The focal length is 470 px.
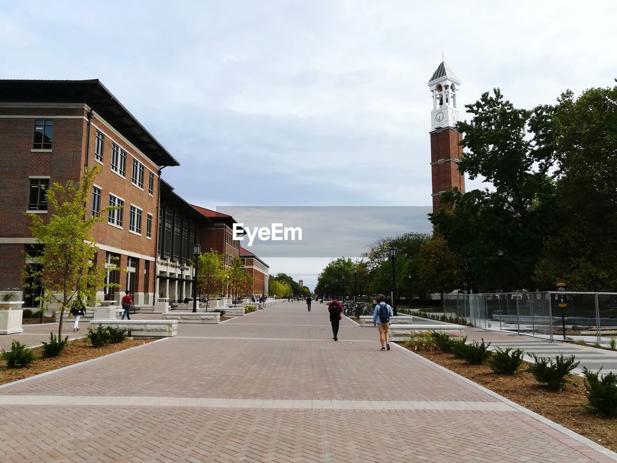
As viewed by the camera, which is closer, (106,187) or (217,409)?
(217,409)

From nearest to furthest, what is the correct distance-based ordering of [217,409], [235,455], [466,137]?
[235,455] < [217,409] < [466,137]

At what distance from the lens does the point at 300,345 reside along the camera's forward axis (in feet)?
53.1

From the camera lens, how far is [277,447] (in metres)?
5.38

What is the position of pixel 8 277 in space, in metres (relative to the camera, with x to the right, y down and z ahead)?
(-18.92, 2.88, 29.86)

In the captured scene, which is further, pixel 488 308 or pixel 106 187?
pixel 106 187

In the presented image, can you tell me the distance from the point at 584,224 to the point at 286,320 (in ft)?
64.2

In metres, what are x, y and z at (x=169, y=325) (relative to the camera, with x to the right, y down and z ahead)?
(-5.40, 3.66, 18.36)

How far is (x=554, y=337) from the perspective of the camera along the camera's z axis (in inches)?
778

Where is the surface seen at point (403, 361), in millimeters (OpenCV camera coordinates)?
(2508, 3435, 12453)

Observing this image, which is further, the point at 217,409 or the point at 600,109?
the point at 600,109

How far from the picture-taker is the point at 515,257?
3350cm

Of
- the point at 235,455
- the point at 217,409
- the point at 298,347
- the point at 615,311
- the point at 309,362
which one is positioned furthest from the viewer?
the point at 615,311

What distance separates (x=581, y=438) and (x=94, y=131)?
34.0m

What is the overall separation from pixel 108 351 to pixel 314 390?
7.88 metres

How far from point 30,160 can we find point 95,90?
20.6ft

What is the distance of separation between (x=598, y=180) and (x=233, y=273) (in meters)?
37.3

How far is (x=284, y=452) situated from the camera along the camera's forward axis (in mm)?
5223

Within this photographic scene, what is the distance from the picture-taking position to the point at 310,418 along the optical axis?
21.8ft

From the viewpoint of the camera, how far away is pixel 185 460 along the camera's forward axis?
16.2 feet

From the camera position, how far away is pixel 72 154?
101 feet

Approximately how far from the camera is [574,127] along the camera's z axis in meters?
27.5

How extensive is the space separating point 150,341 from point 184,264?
46.7 m
